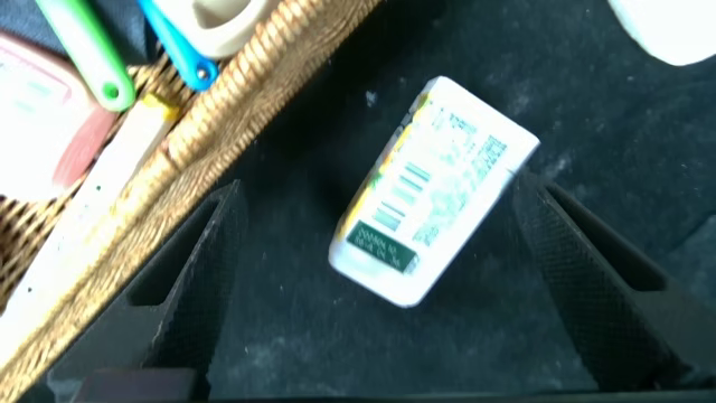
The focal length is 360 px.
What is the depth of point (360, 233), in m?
0.132
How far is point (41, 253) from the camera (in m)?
0.156
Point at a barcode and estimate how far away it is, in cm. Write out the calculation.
Location: (401, 196)
Opposite edges: (383, 224), (420, 168)
Span in pixels = √((420 - 383)² + (224 - 168)²) = 67 px
True span ≈ 2.4 cm
Distance from the camera = focal length × true span / span in pixels = 360 × 2.4 / 67 = 12.9 cm
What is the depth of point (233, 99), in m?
0.097
